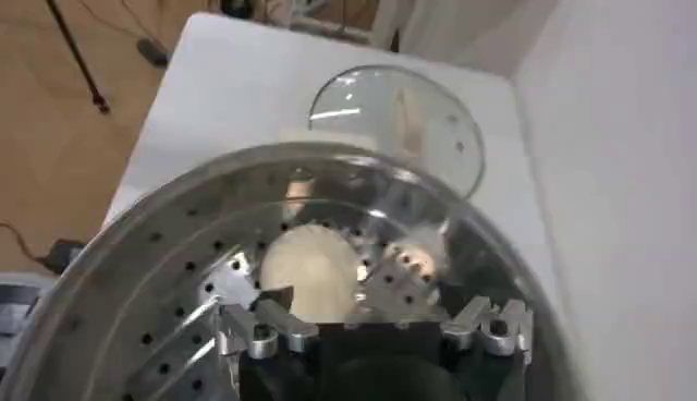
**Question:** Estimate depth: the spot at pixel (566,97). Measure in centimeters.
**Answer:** It's 52.5cm away.

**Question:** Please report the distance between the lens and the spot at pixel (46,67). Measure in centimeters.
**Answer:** The camera is 133.1cm from the spot at pixel (46,67).

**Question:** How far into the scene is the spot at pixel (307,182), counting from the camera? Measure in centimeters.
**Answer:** 27.9cm or so.

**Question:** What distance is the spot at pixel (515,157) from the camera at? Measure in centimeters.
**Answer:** It's roughly 58.7cm from the lens.

